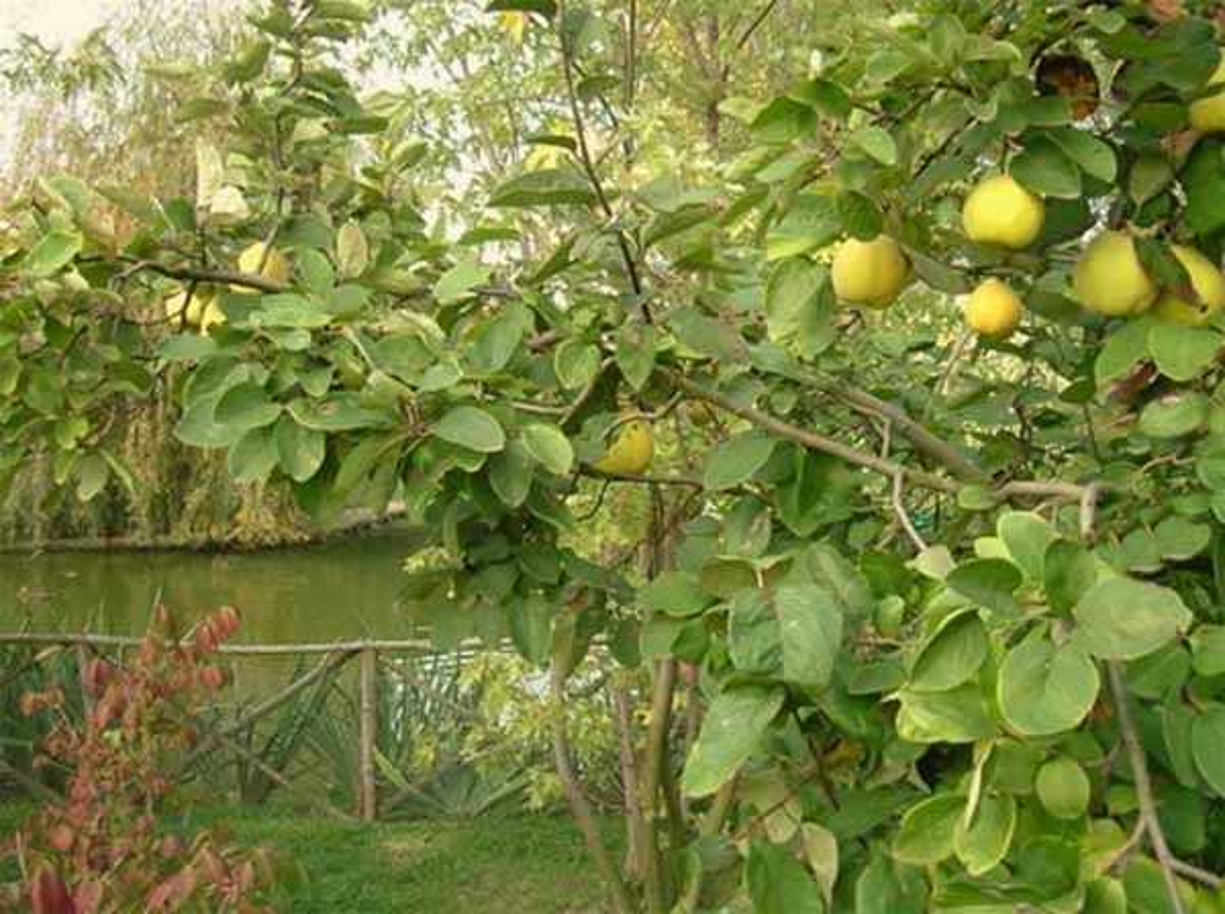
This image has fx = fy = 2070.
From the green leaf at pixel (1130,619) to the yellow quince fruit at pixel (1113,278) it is 0.53 m.
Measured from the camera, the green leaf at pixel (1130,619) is 1.55 m away.
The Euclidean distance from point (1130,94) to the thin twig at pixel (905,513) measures 0.47 m.
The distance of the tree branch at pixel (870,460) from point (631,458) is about 0.32 m.
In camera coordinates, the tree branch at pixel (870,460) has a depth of 2.21 m.
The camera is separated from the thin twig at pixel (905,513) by 2.11 m.
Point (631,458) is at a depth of 2.40 m.
